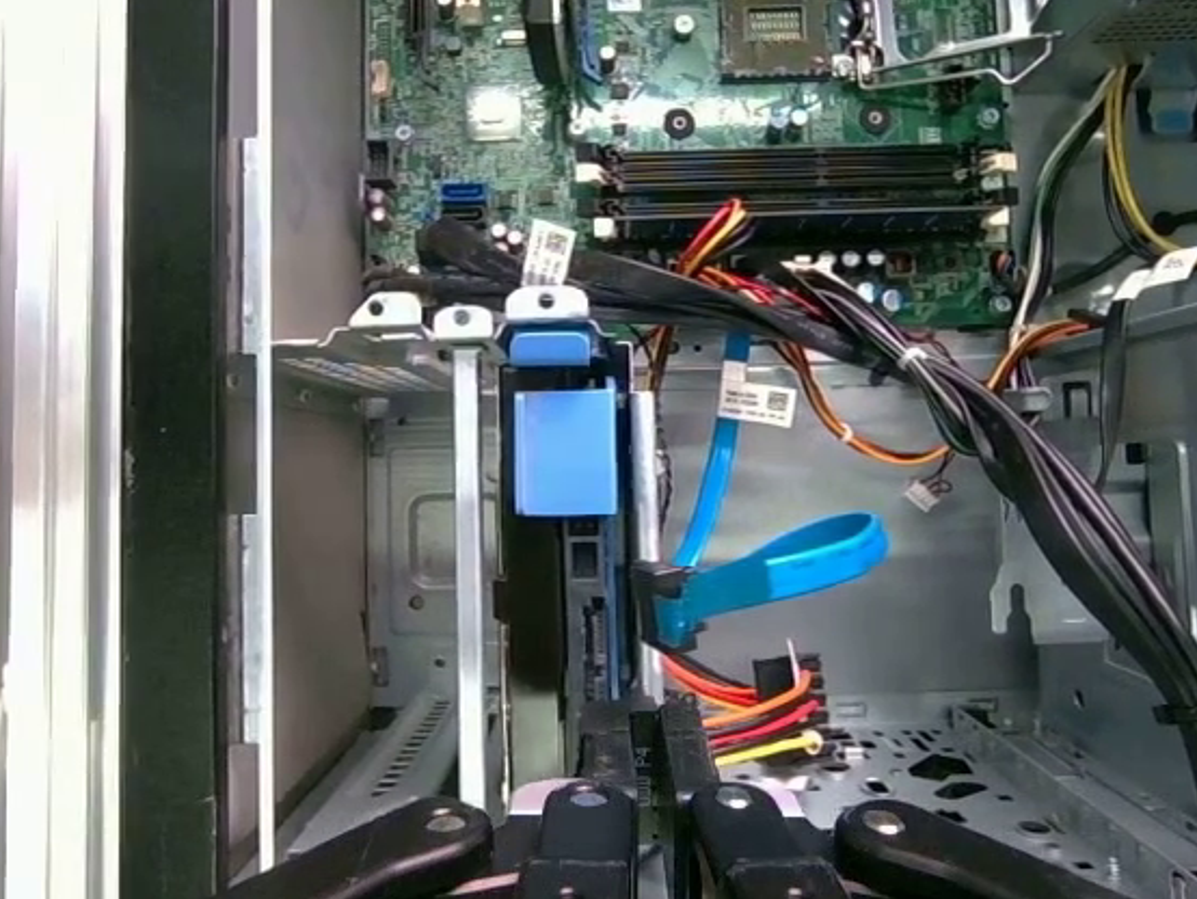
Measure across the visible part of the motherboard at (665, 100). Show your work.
Actual size ≈ 24.3 cm
Edges: (368, 100), (1003, 100)
Apparent size = 1003 - 368 = 635 px
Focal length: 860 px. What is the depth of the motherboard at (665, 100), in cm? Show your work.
Depth = focal length · actual size / apparent size = 860 · 24.3 / 635 = 32.9 cm
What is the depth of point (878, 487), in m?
0.33
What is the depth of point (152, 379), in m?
0.17
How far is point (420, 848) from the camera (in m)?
0.10
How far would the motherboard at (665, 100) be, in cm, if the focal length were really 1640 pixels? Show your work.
Depth = focal length · actual size / apparent size = 1640 · 24.3 / 635 = 62.8 cm
